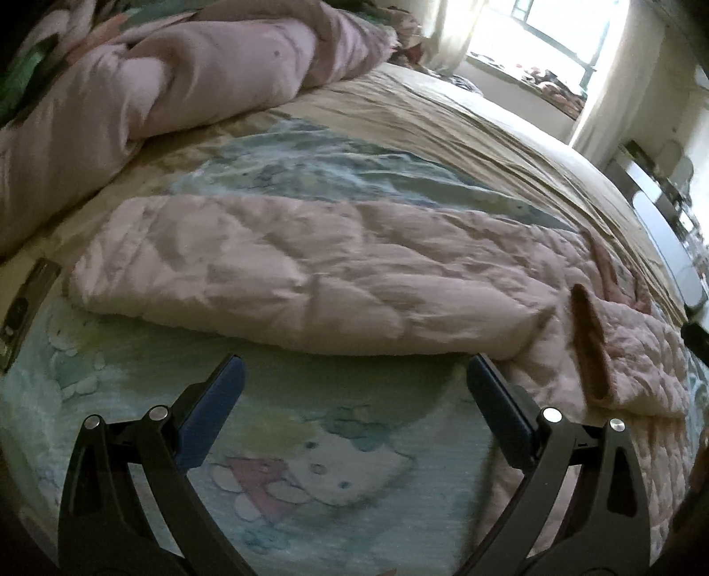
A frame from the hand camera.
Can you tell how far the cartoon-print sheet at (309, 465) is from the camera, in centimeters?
around 14.3 centimeters
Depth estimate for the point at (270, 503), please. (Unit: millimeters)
around 121 millimeters
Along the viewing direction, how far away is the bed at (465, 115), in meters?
around 0.694 meters
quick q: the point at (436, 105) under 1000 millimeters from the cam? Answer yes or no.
yes
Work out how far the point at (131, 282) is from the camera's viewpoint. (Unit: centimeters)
around 15.8 centimeters
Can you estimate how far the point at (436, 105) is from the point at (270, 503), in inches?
around 37.3 inches
